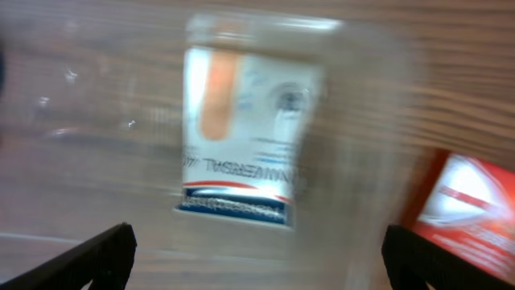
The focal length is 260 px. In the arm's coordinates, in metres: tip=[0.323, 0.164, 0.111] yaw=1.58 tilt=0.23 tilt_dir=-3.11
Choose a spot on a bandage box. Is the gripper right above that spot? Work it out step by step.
Bandage box: at (241, 137)
Going straight down, the gripper lands at: (256, 176)
Error right in the picture ≈ -0.009 m
Error up in the picture ≈ 0.025 m
Picture right, in the arm's axes = (cos(yaw), sin(yaw)) = (cos(1.58), sin(1.58)) = (-0.009, 1.000)
Picture up, in the arm's axes = (-sin(yaw), cos(yaw)) = (-1.000, -0.009)
Move = error right × picture right + error up × picture up = -0.009 × (-0.009, 1.000) + 0.025 × (-1.000, -0.009) = (-0.025, -0.009) m
New position = tip + move = (0.323, 0.164) + (-0.025, -0.009) = (0.298, 0.155) m
Length of the move = √((-0.025)² + (-0.009)²) = 0.027 m
Lined up (within 0.02 m)? 0.027 ≥ 0.02, so no
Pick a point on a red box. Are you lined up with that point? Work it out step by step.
Red box: at (459, 209)
Going straight down, the gripper lands at: (256, 176)
Error right in the picture ≈ 0.142 m
Error up in the picture ≈ -0.026 m
Picture right, in the arm's axes = (cos(yaw), sin(yaw)) = (cos(1.58), sin(1.58)) = (-0.009, 1.000)
Picture up, in the arm's axes = (-sin(yaw), cos(yaw)) = (-1.000, -0.009)
Move = error right × picture right + error up × picture up = 0.142 × (-0.009, 1.000) + (-0.026) × (-1.000, -0.009) = (0.025, 0.142) m
New position = tip + move = (0.323, 0.164) + (0.025, 0.142) = (0.348, 0.306) m
Length of the move = √(0.025² + 0.142²) = 0.144 m
Lined up (within 0.02 m)? 0.144 ≥ 0.02, so no
